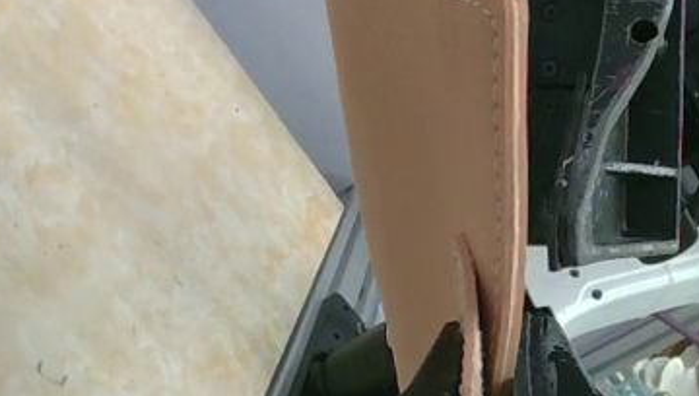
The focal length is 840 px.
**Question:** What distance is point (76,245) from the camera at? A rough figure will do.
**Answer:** 45 centimeters

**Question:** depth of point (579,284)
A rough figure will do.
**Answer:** 51 centimeters

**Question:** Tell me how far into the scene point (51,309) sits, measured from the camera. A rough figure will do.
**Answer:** 41 centimeters

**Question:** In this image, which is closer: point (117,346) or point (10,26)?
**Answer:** Point (117,346)

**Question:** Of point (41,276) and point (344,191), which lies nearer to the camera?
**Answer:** Point (41,276)

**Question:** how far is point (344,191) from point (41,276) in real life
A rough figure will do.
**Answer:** 45 centimeters

